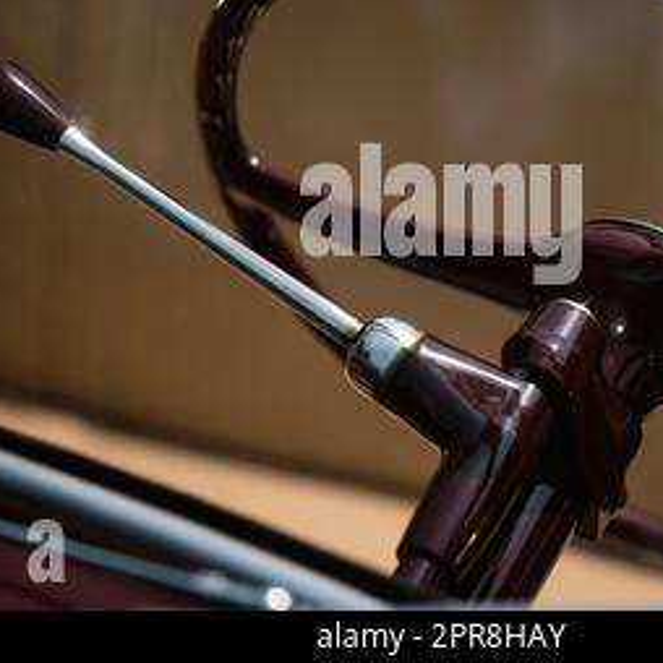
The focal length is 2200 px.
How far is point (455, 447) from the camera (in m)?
0.775
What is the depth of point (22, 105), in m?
0.856
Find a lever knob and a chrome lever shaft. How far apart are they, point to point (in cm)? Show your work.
Lever knob: pixel (19, 105), depth ≈ 85.6 cm
Chrome lever shaft: pixel (220, 244), depth ≈ 82.2 cm
Offset across the image ≈ 9.8 cm
Depth offset = 85.6 − 82.2 = 3.4 cm
Total distance = √(offset across the image² + depth offset²) = √(9.8² + 3.4²) = 10.4 cm
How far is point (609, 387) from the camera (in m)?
0.819
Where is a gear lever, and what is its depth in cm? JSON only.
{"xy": [377, 361], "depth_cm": 77.4}
